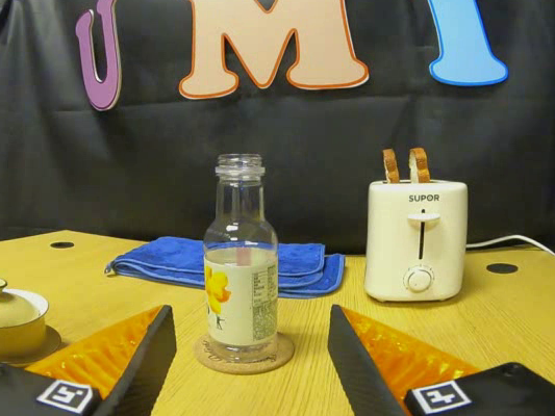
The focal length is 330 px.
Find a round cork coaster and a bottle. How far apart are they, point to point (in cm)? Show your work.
Round cork coaster: at (209, 359), depth ~ 25.6 cm
Bottle: at (242, 236), depth ~ 25.0 cm
Gap across the image ~ 14.3 cm
Depth gap = 25.6 - 25.0 = 0.6 cm
Distance = sqrt(gap across the image**2 + depth gap**2) = sqrt(14.3**2 + 0.6**2) = 14.3 cm
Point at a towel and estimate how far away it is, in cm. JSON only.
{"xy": [162, 260], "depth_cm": 51.9}
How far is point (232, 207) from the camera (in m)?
0.260
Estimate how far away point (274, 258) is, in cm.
25.9
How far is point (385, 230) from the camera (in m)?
0.364
